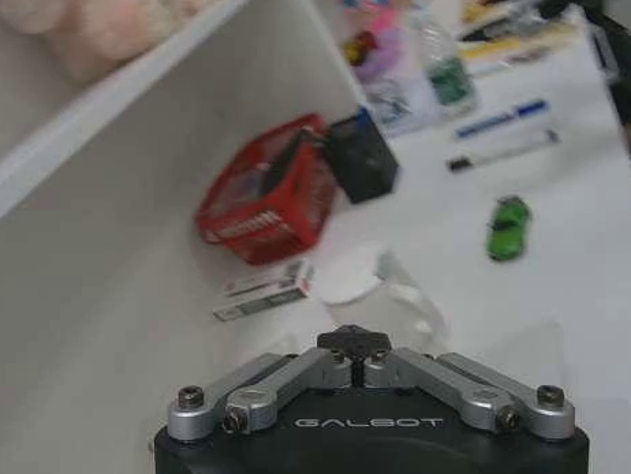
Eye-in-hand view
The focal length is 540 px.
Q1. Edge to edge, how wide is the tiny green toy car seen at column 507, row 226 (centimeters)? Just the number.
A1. 4

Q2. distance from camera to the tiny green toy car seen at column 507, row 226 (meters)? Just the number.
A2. 0.57

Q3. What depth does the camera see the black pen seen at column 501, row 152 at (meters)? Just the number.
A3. 0.71

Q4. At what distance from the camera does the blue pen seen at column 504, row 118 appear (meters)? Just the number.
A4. 0.78

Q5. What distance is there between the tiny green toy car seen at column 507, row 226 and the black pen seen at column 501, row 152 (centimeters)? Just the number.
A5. 18

